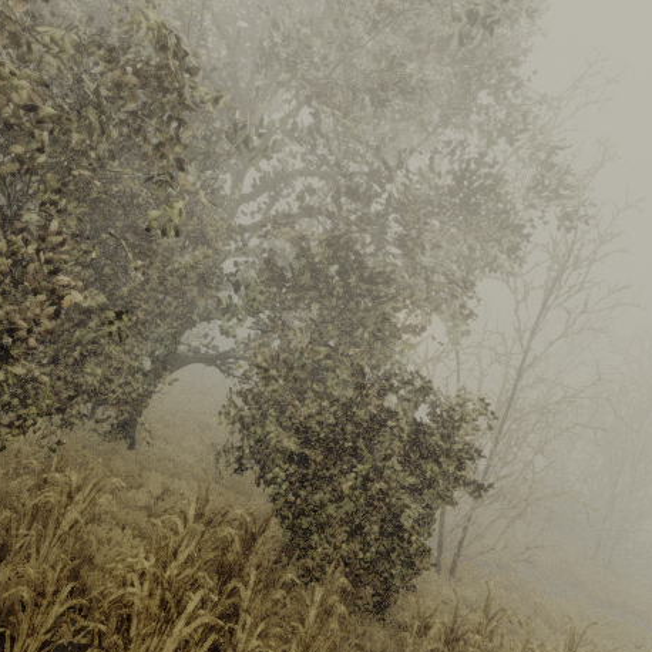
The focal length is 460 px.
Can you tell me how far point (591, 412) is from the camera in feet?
96.4

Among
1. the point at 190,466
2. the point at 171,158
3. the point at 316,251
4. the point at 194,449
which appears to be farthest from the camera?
the point at 194,449

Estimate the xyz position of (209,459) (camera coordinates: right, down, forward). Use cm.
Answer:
(-337, 381, 1282)

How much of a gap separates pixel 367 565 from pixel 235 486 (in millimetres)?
5003

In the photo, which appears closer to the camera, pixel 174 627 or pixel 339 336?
pixel 174 627

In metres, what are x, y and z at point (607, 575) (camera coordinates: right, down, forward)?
(12.00, 10.79, 21.20)

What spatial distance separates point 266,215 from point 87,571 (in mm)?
9251

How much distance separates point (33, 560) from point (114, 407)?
4470 mm

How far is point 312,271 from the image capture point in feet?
28.0

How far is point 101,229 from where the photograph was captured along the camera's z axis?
8.13 m

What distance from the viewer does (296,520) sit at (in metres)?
7.07

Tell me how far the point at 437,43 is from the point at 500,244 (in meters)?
4.54

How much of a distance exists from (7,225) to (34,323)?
1.19 m

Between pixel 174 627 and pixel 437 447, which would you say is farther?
pixel 437 447

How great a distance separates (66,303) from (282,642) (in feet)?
16.3

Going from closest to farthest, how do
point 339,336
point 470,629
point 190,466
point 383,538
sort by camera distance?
1. point 470,629
2. point 383,538
3. point 339,336
4. point 190,466

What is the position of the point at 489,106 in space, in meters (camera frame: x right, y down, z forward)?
(3.45, -4.74, 10.14)

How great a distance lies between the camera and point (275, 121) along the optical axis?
427 inches

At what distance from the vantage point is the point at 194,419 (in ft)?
54.1

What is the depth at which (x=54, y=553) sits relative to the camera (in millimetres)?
5075

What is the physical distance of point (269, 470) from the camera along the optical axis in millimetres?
8696

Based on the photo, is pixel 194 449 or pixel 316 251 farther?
pixel 194 449
